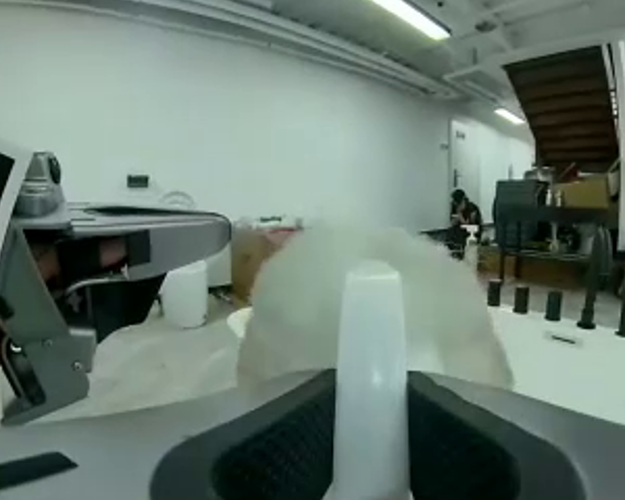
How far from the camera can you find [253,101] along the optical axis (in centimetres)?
297.7

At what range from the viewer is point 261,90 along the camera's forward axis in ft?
9.856

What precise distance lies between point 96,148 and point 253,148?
1.400 m

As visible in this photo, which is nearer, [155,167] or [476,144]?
[155,167]

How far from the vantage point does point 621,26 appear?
66.35 inches

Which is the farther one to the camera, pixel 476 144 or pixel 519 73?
pixel 476 144

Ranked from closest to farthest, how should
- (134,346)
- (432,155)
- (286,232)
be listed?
(134,346) < (286,232) < (432,155)

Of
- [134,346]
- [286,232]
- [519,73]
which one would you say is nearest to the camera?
[134,346]

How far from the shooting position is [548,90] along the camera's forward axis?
307.4 cm

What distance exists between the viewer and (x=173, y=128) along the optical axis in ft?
8.698

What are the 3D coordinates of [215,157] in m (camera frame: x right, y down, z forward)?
(-0.921, -0.848, 2.883)

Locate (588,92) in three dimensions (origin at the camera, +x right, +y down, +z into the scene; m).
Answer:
(3.443, -1.978, 2.754)

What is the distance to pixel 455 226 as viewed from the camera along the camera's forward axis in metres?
3.530

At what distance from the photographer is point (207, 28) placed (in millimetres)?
2525

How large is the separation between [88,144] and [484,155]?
591.5 cm

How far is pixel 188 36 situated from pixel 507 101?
4.722m

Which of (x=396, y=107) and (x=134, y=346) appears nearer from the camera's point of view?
(x=134, y=346)

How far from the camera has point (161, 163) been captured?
2647 millimetres

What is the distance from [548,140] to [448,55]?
6.733ft

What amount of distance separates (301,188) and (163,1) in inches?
85.80

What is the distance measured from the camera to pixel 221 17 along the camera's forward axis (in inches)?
92.51

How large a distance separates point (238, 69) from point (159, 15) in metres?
0.892

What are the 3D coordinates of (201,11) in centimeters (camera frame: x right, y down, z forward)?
(-102.7, -197.1, 224.8)
